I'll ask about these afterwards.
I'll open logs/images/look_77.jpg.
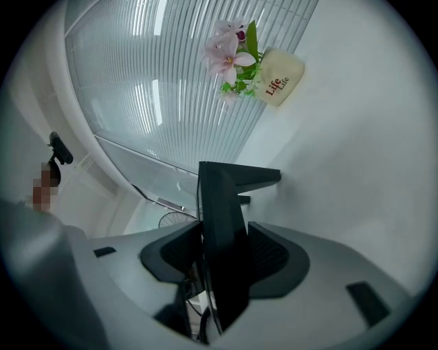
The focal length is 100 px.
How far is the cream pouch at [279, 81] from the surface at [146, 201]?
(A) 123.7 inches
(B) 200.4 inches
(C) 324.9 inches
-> A
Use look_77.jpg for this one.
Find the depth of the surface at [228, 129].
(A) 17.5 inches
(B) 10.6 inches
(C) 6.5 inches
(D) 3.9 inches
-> A
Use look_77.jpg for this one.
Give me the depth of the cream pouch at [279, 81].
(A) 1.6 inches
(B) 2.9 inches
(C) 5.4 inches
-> C
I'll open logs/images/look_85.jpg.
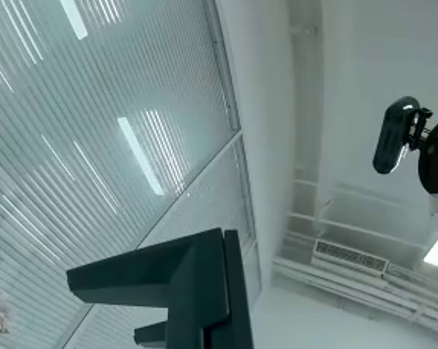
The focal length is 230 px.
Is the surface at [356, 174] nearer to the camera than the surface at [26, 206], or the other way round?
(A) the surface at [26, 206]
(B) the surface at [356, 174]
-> A
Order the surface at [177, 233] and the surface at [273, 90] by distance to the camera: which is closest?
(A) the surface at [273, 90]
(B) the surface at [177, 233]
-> B
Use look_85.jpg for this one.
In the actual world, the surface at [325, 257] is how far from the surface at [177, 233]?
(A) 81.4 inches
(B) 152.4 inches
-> A
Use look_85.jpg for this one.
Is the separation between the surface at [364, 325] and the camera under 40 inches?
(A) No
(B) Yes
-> A
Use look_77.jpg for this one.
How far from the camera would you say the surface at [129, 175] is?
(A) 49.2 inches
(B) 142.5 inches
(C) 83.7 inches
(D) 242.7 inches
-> A
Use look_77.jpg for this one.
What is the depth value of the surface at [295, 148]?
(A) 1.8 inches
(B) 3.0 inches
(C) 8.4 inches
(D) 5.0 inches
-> D
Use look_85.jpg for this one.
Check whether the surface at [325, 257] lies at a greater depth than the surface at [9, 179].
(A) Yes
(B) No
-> A
